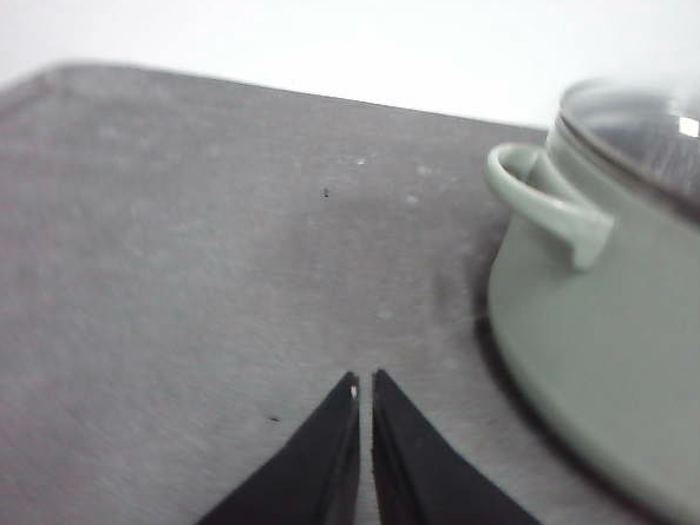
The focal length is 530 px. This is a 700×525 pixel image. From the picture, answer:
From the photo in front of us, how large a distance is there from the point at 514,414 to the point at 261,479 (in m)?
0.232

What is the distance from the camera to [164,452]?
240 millimetres

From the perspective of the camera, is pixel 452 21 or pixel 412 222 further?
pixel 452 21

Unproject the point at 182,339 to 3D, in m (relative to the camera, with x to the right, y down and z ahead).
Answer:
(-0.092, 0.042, 0.299)

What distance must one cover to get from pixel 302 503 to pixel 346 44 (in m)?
0.675

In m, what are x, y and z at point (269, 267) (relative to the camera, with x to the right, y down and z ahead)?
(-0.055, 0.003, 0.367)

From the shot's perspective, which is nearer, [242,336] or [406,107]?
[242,336]

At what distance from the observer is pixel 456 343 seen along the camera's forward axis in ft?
1.073

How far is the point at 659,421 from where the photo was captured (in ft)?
0.683

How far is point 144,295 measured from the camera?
0.325 meters

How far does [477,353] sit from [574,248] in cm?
12.2

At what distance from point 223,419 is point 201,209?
205mm

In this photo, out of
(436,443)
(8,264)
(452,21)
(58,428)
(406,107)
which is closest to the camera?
(436,443)

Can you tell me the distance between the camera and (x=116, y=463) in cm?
23.3

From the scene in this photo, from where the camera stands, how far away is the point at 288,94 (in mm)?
700

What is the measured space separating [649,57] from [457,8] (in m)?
0.257

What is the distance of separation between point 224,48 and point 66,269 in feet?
1.458

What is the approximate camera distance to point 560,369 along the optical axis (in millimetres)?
242

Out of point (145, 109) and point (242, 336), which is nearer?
point (242, 336)

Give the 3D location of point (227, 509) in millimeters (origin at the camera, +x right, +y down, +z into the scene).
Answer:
(-17, 34, 75)

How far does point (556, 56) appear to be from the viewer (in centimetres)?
67.4

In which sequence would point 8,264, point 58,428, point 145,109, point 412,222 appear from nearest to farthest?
point 58,428
point 8,264
point 412,222
point 145,109

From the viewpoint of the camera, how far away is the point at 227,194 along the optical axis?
0.446 meters
